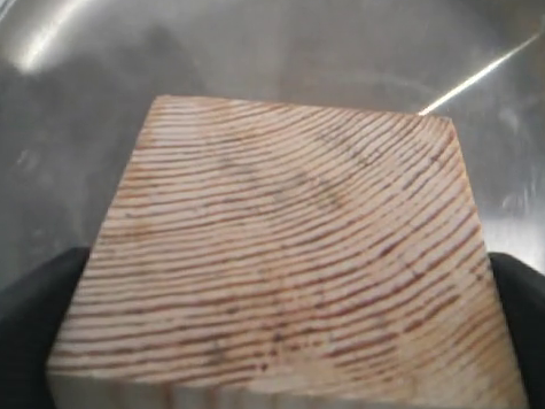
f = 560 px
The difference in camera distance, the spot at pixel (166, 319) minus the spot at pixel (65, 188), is -0.136 meters.
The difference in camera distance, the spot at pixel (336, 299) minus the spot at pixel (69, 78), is -0.129 meters.
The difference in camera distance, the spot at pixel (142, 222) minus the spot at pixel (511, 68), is -0.094 meters.
